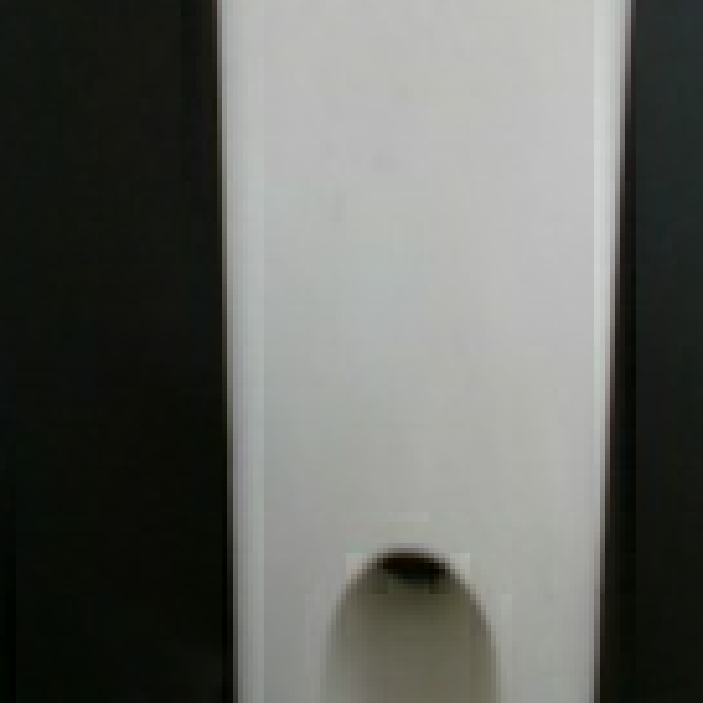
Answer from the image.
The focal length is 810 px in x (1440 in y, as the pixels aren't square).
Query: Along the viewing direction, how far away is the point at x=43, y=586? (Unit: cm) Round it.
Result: 11 cm.
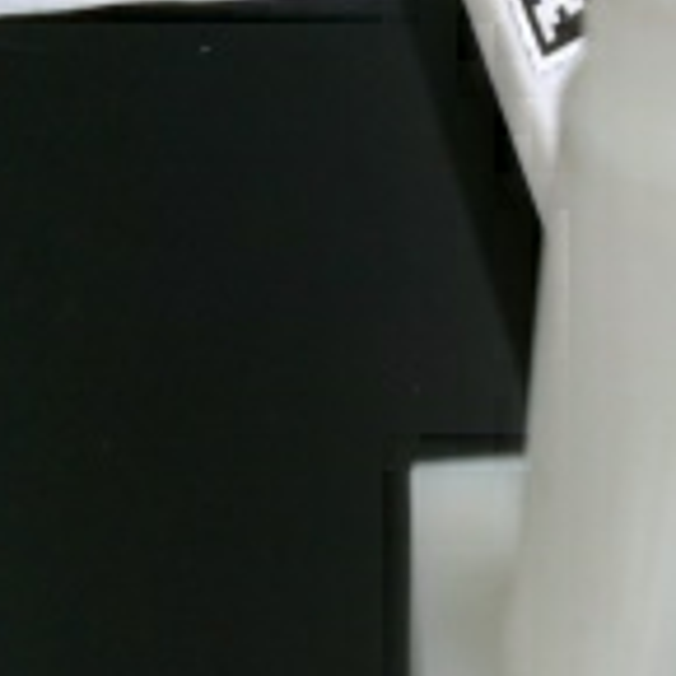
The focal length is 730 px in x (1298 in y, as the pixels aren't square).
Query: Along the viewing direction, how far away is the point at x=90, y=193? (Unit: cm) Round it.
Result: 21 cm.
